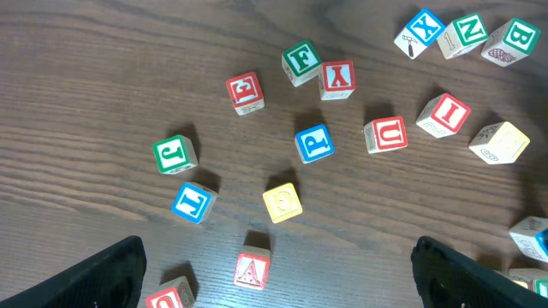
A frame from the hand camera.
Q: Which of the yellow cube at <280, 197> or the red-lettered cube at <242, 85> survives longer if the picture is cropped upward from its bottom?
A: the red-lettered cube
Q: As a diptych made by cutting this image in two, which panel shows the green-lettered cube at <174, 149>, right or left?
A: left
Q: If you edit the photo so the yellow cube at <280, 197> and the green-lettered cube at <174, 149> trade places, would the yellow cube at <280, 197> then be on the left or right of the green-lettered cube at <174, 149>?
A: left
